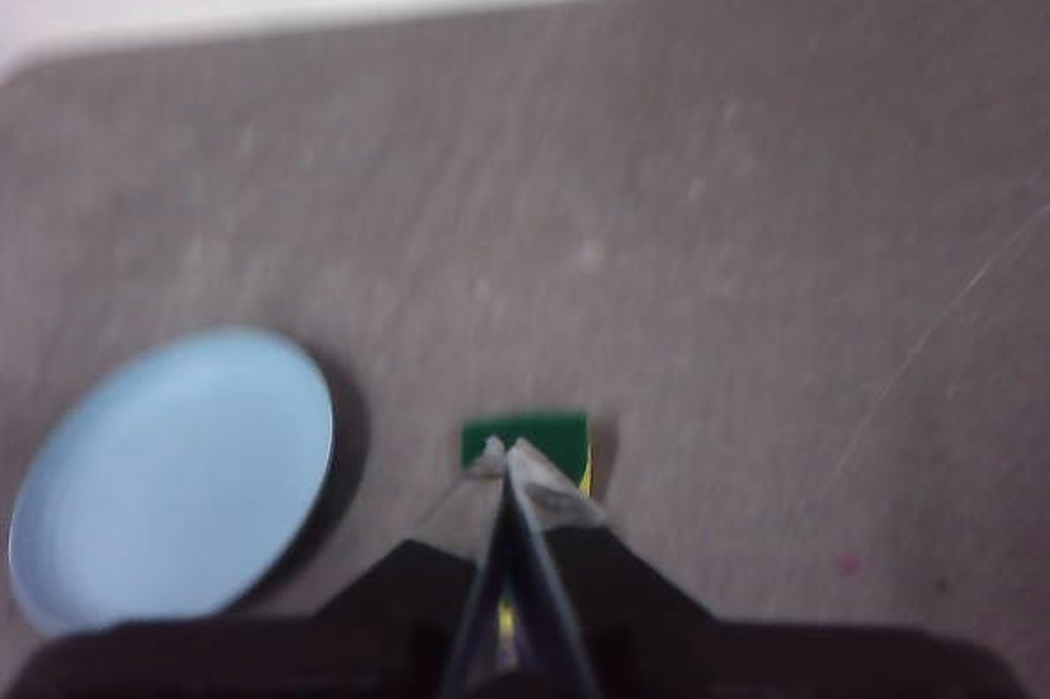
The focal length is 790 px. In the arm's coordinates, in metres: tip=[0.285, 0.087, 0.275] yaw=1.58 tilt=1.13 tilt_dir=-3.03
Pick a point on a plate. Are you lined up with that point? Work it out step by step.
Plate: at (179, 477)
Spot straight below the gripper: below the image
Error right in the image ≈ -0.255 m
Error up in the image ≈ 0.181 m
Image right, in the arm's axes = (cos(yaw), sin(yaw)) = (cos(1.58), sin(1.58)) = (-0.009, 1.000)
Image up, in the arm's axes = (-sin(yaw), cos(yaw)) = (-1.000, -0.009)
Move = error right * image right + error up * image up = -0.255 * (-0.009, 1.000) + 0.181 * (-1.000, -0.009) = (-0.179, -0.257) m
Target = tip + move = (0.285, 0.087) + (-0.179, -0.257) = (0.106, -0.170) m
Length of the move = sqrt((-0.179)^2 + (-0.257)^2) = 0.313 m
Lined up (within 0.02 m)? 0.313 >= 0.02, so no
